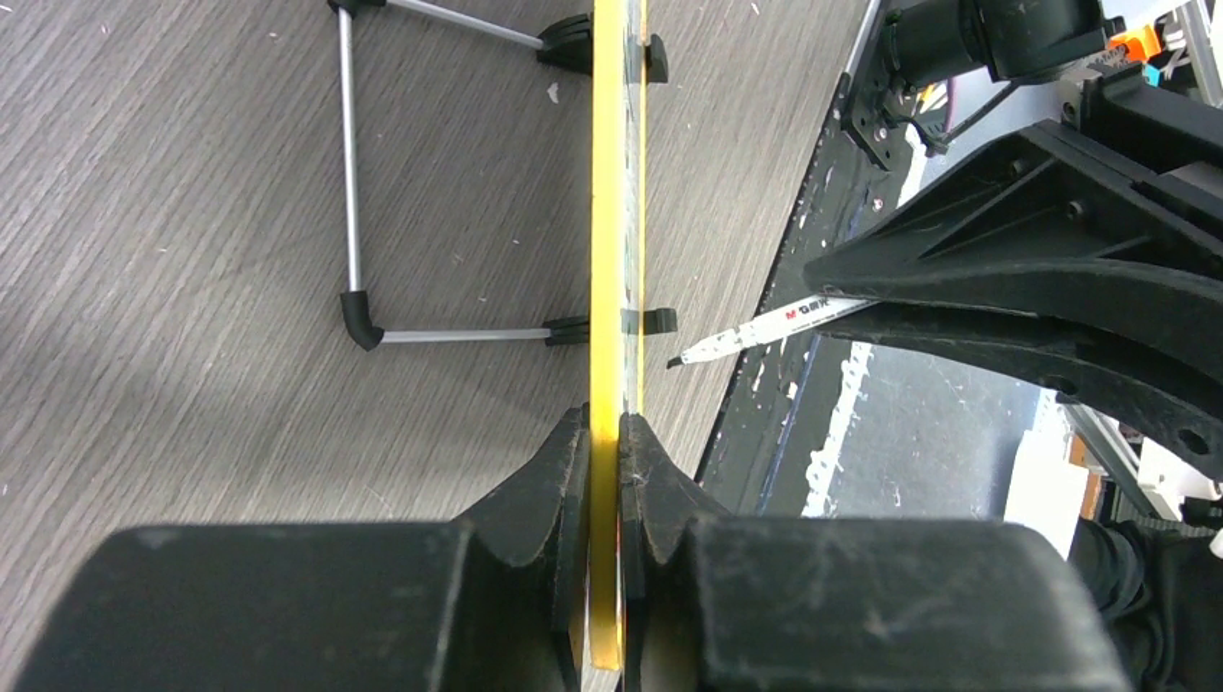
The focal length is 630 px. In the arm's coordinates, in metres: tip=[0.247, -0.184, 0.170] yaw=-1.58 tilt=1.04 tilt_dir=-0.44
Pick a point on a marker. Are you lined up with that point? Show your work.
Marker: pixel (812, 310)
Where the gripper would land, going straight down: (401, 399)
Error right in the picture ≈ 0.097 m
Error up in the picture ≈ 0.033 m
Picture right, in the arm's axes = (cos(yaw), sin(yaw)) = (cos(-1.58), sin(-1.58)) = (-0.009, -1.000)
Picture up, in the arm's axes = (-sin(yaw), cos(yaw)) = (1.000, -0.009)
Move = error right × picture right + error up × picture up = 0.097 × (-0.009, -1.000) + 0.033 × (1.000, -0.009) = (0.032, -0.097) m
Goal = tip + move = (0.247, -0.184) + (0.032, -0.097) = (0.279, -0.281) m
Length of the move = √(0.032² + (-0.097)²) = 0.102 m
Lined up (within 0.02 m)? 0.102 ≥ 0.02, so no
